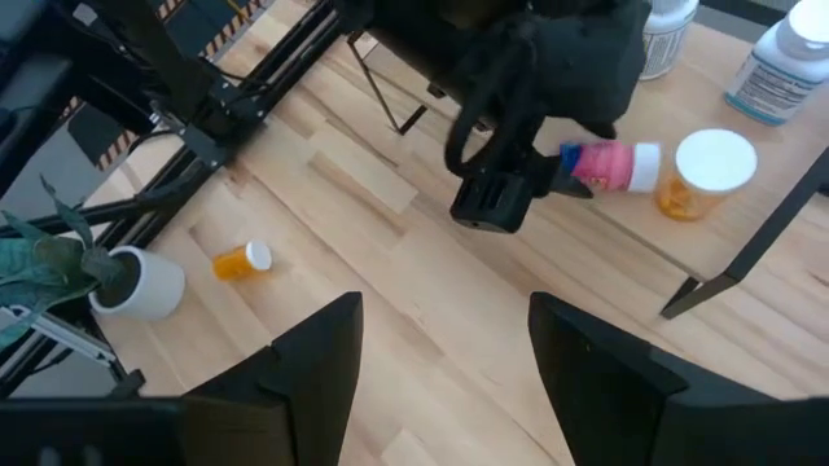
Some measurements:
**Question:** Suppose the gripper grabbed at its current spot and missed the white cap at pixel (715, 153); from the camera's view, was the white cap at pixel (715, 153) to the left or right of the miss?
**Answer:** Right

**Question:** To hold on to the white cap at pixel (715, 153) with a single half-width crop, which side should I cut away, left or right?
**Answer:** Left

